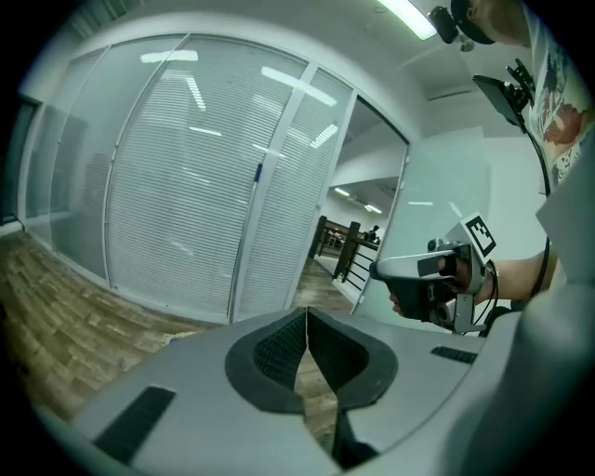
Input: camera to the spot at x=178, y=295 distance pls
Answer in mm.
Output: 949
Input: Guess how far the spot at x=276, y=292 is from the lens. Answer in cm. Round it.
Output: 121
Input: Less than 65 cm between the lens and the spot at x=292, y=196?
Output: no
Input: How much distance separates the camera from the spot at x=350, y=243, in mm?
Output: 2818
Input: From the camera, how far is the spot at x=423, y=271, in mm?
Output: 141
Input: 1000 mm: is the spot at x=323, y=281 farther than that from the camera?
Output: yes
